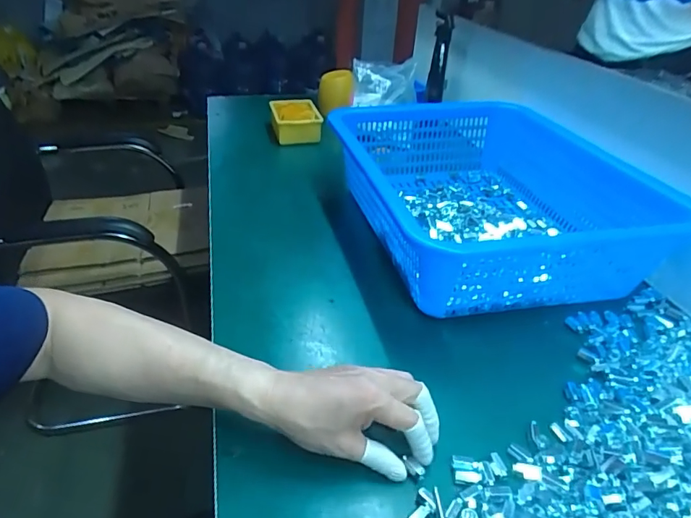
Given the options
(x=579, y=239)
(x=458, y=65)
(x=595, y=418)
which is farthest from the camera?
(x=458, y=65)

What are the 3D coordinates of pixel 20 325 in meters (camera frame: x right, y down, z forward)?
(-0.245, 0.050, 0.336)

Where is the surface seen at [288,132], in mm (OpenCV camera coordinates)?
(-123, -269, 998)

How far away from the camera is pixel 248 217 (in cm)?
81.8

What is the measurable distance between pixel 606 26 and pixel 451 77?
27.07 inches

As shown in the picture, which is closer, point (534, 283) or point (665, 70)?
point (534, 283)

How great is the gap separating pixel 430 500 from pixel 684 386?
285 millimetres

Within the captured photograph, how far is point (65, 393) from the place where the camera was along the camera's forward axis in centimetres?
130.3

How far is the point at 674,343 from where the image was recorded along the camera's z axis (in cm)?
57.0

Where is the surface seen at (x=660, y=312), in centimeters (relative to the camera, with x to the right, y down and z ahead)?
(38.8, 6.6, 62.7)

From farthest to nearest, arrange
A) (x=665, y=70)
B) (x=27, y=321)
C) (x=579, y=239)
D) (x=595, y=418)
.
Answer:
(x=665, y=70)
(x=579, y=239)
(x=595, y=418)
(x=27, y=321)

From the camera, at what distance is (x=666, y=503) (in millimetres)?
372

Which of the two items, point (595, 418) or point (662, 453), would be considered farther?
point (595, 418)

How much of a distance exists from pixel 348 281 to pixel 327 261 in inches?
2.56

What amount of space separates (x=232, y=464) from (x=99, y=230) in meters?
0.71

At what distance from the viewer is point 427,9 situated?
1274 mm

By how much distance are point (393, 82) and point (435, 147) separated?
0.25 m

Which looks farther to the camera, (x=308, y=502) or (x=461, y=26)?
(x=461, y=26)

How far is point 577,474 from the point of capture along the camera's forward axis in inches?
16.22

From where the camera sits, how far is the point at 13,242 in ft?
2.96

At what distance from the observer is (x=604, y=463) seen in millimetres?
415

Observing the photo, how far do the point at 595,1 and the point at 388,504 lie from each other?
5.314 ft

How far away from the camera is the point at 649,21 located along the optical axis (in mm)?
1392
